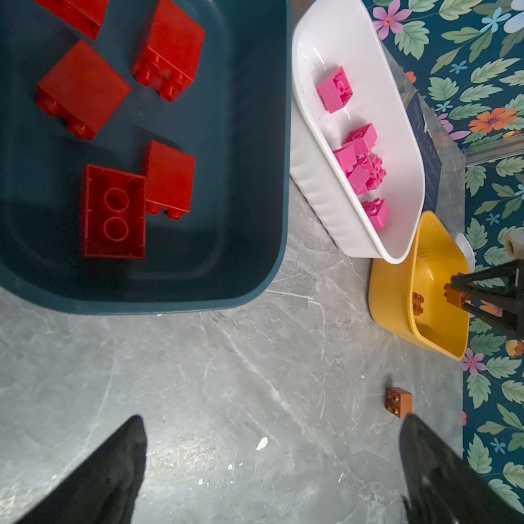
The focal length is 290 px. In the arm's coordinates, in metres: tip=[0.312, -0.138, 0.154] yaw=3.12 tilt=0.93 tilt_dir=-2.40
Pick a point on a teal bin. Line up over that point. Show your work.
Teal bin: at (254, 181)
Going straight down, the gripper lands at: (136, 363)
Gap right in the picture ≈ 0.064 m
Gap up in the picture ≈ 0.123 m
Picture right, in the arm's axes = (cos(yaw), sin(yaw)) = (cos(3.12), sin(3.12)) = (-1.000, 0.022)
Picture up, in the arm's axes = (-sin(yaw), cos(yaw)) = (-0.022, -1.000)
Move = gap right * picture right + gap up * picture up = 0.064 * (-1.000, 0.022) + 0.123 * (-0.022, -1.000) = (-0.067, -0.122) m
New position = tip + move = (0.312, -0.138) + (-0.067, -0.122) = (0.245, -0.260) m
Distance to move = sqrt((-0.067)^2 + (-0.122)^2) = 0.139 m
Lined up before the move (within 0.02 m)? 0.139 >= 0.02, so no
